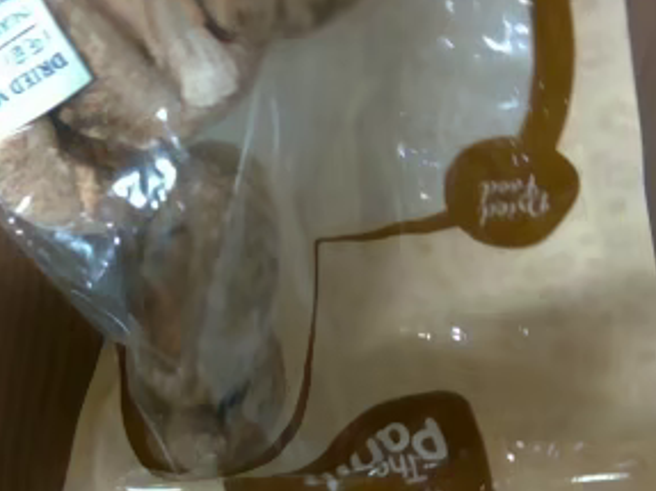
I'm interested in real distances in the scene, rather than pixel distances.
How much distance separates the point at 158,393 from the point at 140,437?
0.02 meters

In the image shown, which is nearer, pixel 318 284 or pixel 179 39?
pixel 179 39

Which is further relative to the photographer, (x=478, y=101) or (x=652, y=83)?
(x=652, y=83)

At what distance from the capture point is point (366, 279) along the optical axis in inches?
6.15

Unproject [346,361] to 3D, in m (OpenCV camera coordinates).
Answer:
(0.004, 0.026, 0.165)

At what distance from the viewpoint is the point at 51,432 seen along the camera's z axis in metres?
0.19

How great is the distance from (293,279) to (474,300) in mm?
38

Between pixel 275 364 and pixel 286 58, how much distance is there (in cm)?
6.3

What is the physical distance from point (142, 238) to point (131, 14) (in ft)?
0.13

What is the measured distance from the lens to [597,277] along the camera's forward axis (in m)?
0.15

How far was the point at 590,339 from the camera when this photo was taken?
15.9 cm

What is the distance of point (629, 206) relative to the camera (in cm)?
14.0

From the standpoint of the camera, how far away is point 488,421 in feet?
0.58

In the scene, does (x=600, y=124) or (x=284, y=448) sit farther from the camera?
(x=284, y=448)

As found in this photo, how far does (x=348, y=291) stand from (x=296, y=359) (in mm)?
19

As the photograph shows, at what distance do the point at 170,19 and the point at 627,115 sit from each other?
7.6 cm

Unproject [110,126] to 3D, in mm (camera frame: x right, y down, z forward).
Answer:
(-36, -20, 122)

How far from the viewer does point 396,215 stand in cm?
14.8

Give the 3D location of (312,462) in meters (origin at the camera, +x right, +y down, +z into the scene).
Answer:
(-0.004, 0.052, 0.175)

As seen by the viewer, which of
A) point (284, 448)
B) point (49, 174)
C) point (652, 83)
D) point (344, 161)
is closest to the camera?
point (49, 174)

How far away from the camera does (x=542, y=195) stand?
140 mm

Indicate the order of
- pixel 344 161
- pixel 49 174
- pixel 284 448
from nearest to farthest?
pixel 49 174, pixel 344 161, pixel 284 448

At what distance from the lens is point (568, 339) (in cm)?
16.0
